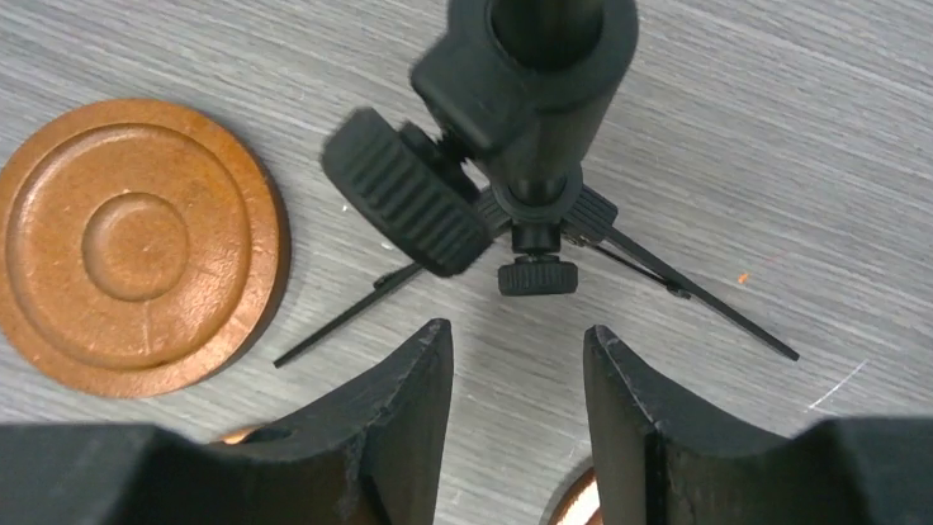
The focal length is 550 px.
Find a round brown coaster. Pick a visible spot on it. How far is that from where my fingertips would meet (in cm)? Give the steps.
Where the fingertips would meet: at (516, 337), depth: about 14.9 cm
Round brown coaster: at (143, 244), depth: about 20.2 cm
Ahead = object depth - fingertip depth = 20.2 - 14.9 = 5.3 cm
Right of the fingertips: about -14.0 cm
Down from the fingertips: about -2.8 cm
Total distance = sqrt(ahead^2 + right^2 + down^2) = sqrt(5.3^2 + (-14.0)^2 + (-2.8)^2) = 15.2 cm
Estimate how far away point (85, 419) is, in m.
0.206
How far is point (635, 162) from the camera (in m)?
0.209
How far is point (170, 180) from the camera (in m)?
0.201
